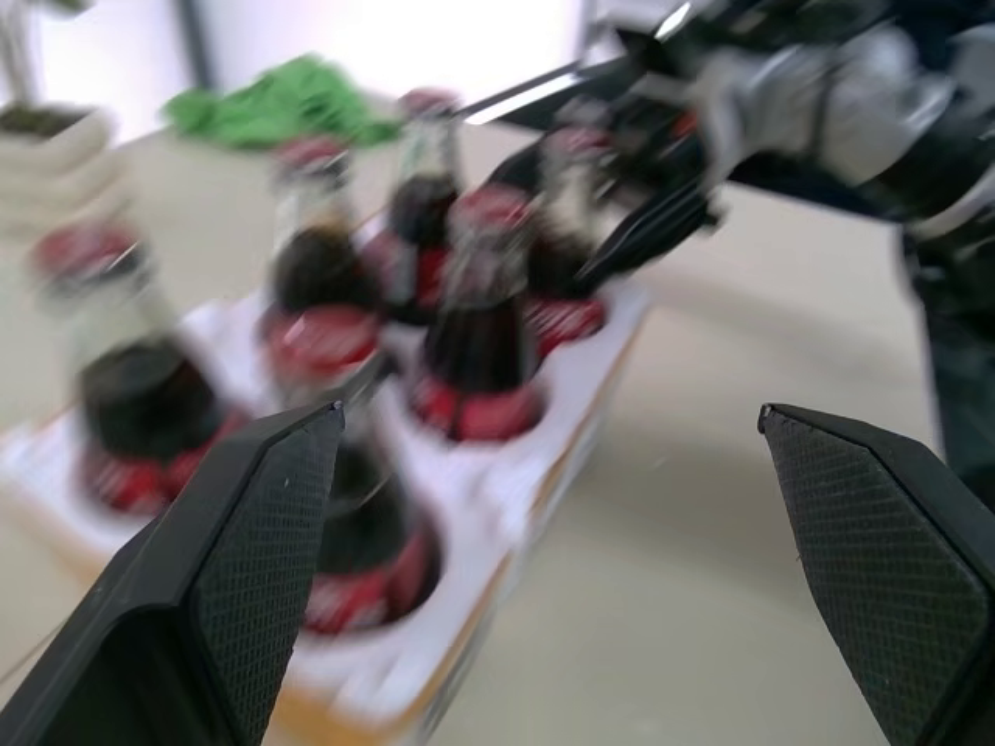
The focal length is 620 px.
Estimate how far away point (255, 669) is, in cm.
6.8
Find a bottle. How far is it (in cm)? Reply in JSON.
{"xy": [474, 389], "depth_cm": 24.4}
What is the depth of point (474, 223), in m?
0.21
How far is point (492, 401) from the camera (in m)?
0.25
